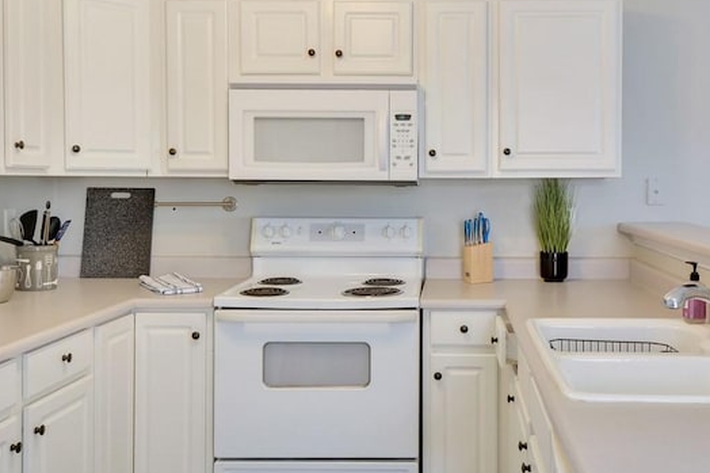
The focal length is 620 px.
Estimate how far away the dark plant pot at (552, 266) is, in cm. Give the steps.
Opposite edges: (553, 251), (553, 282)
Real span across the view: about 13.0 cm
Span in pixels = 282 - 251 = 31 px
Depth = focal length * real span / span in pixels = 620 * 13.0 / 31 = 260.0 cm
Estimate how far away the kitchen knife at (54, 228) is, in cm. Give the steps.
Opposite edges: (54, 215), (51, 240)
Real span across the view: about 10.1 cm
Span in pixels = sqrt((54 - 51)^2 + (240 - 215)^2) = 25 px
Depth = focal length * real span / span in pixels = 620 * 10.1 / 25 = 250.5 cm
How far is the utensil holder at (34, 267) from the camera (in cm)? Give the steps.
Opposite edges: (37, 245), (37, 290)
Real span across the view: about 17.3 cm
Span in pixels = 290 - 245 = 45 px
Depth = focal length * real span / span in pixels = 620 * 17.3 / 45 = 238.4 cm
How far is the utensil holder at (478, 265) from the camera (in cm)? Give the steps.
Opposite edges: (478, 243), (478, 283)
Real span across the view: about 16.6 cm
Span in pixels = 283 - 243 = 40 px
Depth = focal length * real span / span in pixels = 620 * 16.6 / 40 = 257.3 cm
